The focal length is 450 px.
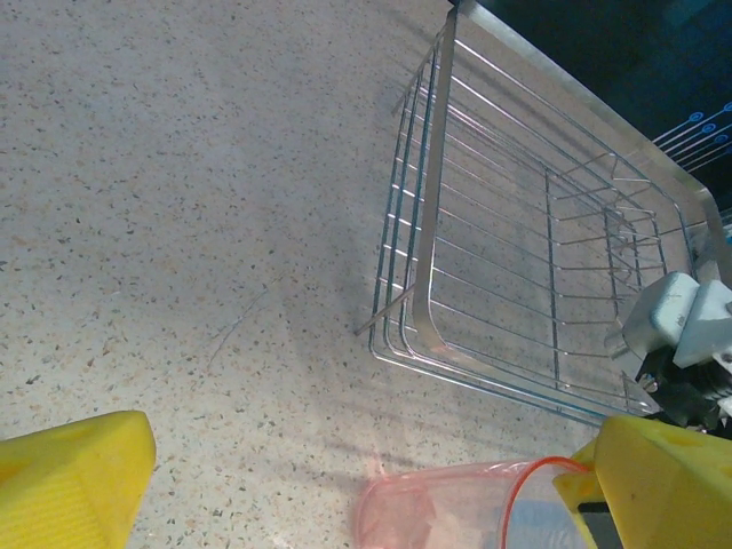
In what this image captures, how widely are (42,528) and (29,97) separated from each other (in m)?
0.301

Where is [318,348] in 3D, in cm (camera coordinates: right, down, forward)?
(-3.4, 5.3, 31.7)

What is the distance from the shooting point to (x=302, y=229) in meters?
0.344

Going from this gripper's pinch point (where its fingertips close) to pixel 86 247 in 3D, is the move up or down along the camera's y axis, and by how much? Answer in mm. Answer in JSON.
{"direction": "up", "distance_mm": 50}

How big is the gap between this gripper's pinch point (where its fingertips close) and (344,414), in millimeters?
227

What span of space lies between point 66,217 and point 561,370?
1.430 ft

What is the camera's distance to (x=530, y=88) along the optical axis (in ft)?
2.017

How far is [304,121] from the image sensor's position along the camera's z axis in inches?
15.03

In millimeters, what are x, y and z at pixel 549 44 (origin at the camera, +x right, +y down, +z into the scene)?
(257, -322, 618)

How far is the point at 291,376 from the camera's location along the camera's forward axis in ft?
0.982

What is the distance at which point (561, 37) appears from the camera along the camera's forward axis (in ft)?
1.989

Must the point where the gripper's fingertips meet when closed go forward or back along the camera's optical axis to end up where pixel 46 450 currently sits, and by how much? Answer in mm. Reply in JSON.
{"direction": "back", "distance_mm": 20}

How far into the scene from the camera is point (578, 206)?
573mm

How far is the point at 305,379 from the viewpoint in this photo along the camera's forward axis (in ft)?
0.997

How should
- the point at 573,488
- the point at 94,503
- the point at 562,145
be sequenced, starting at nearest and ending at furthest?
the point at 94,503
the point at 573,488
the point at 562,145

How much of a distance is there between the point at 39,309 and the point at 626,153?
0.782 m

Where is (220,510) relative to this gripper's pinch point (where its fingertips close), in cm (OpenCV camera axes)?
(-8.4, 10.0, 15.7)

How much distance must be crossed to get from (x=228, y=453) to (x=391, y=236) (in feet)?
0.705

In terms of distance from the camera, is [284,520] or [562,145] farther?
[562,145]

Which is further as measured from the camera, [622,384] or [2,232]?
[622,384]

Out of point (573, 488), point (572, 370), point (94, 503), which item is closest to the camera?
point (94, 503)

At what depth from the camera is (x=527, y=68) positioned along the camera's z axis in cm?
63.3

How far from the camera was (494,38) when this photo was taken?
0.611 metres

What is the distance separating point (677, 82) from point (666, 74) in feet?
0.082

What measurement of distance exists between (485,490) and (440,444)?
13.6 cm

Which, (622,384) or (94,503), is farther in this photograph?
(622,384)

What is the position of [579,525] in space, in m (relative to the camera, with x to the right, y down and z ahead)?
(0.092, 0.109, 0.190)
